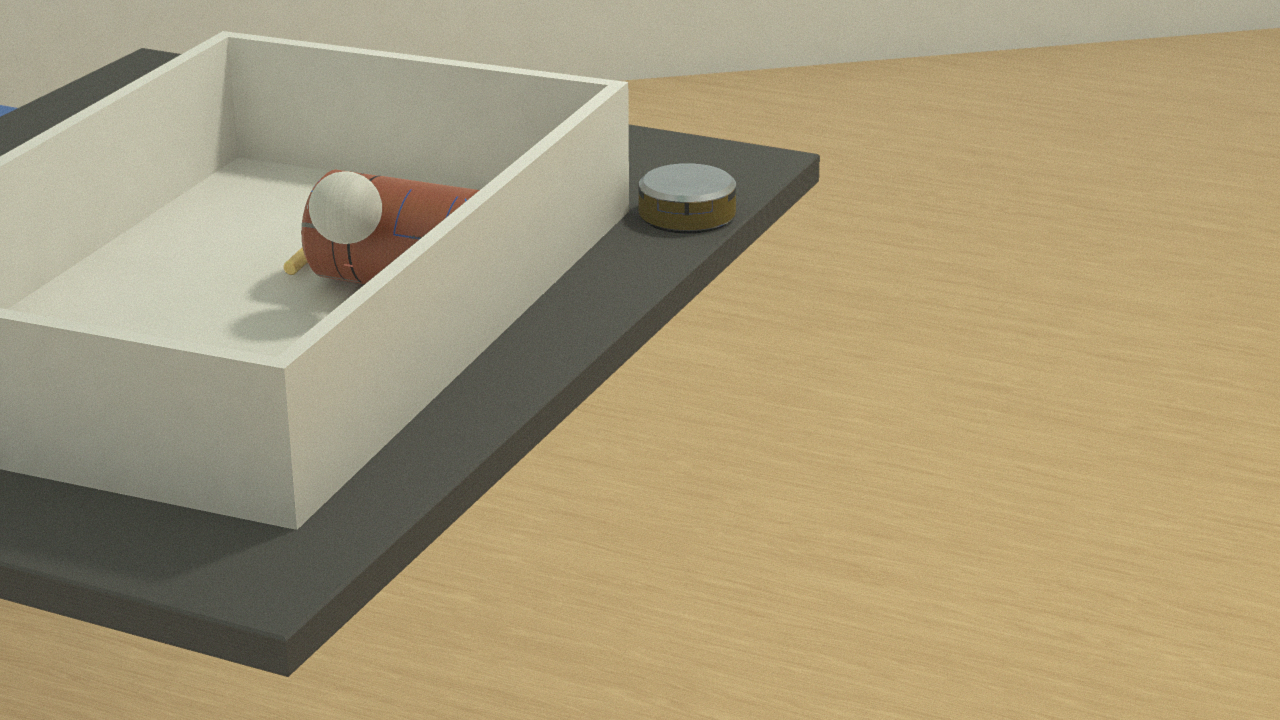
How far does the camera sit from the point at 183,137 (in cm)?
208.6

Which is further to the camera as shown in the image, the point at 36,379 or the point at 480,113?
the point at 480,113

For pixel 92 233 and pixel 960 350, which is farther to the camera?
pixel 960 350

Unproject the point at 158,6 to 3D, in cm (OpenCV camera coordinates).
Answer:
(-95.9, -70.4, 466.0)

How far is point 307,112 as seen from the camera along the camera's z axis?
2.133m

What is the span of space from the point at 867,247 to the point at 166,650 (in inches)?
64.47

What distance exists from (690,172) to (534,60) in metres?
2.883

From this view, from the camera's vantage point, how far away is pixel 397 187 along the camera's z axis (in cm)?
187.2

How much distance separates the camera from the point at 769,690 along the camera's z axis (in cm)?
289.1

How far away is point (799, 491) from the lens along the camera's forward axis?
3.344m

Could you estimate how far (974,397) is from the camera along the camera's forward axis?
11.841ft

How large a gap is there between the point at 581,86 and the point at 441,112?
0.142 metres

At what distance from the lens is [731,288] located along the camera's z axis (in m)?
3.983

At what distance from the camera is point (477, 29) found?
483.1 centimetres

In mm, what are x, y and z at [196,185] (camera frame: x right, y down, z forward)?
(-401, -158, 2119)

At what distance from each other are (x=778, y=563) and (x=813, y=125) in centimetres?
171.5

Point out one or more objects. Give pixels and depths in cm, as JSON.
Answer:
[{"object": "can", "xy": [687, 198], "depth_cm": 200.4}]

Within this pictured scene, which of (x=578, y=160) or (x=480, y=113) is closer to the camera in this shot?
(x=578, y=160)
